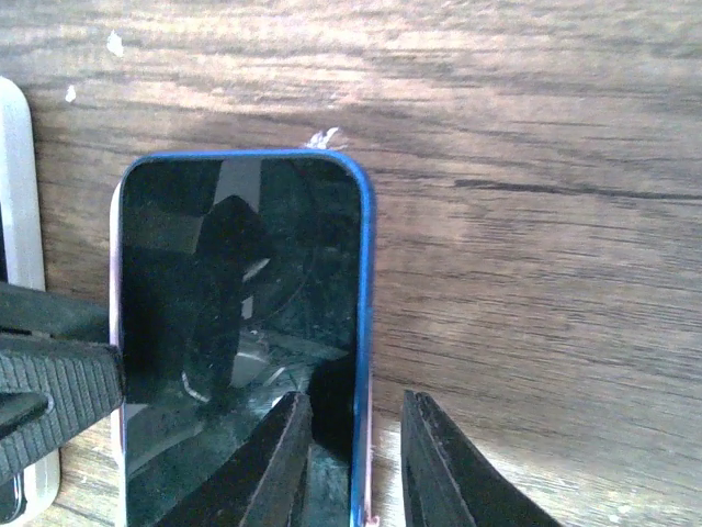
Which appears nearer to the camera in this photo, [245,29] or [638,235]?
[638,235]

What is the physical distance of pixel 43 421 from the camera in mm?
96

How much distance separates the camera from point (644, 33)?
0.096 m

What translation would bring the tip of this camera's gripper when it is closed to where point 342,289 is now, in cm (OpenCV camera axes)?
(-0.3, -2.9, 0.1)

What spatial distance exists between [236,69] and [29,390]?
97 mm

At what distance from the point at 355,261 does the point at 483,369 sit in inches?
1.75

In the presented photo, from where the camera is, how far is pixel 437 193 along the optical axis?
109 mm

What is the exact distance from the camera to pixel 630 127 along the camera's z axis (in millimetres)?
97

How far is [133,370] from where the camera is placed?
115 mm

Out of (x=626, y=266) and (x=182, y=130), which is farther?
(x=182, y=130)

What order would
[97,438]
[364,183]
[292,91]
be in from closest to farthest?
[364,183] → [292,91] → [97,438]

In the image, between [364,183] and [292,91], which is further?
[292,91]

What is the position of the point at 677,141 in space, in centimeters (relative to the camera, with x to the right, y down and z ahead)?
(7.4, -2.7, 9.5)

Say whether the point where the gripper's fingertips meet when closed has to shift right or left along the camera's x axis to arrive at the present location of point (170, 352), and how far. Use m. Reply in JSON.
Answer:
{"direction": "left", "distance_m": 0.048}

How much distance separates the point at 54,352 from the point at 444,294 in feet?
0.305

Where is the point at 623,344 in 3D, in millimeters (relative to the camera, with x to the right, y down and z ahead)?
(65, 19, 100)

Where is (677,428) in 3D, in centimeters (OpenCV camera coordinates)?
(7.6, 3.8, 9.7)

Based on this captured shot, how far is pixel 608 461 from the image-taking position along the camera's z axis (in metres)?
0.102

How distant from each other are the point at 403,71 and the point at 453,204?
3.7 centimetres

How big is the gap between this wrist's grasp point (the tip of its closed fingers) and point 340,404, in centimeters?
0.5

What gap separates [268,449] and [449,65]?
97 millimetres

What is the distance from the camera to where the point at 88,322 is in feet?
0.410

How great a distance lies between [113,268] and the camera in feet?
0.376

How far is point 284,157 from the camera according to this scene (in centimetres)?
9.7

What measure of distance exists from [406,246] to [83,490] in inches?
5.46

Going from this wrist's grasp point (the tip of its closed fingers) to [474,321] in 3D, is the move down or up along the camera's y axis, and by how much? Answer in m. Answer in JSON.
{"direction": "up", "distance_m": 0.020}

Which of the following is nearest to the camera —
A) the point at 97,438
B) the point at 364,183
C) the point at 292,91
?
the point at 364,183
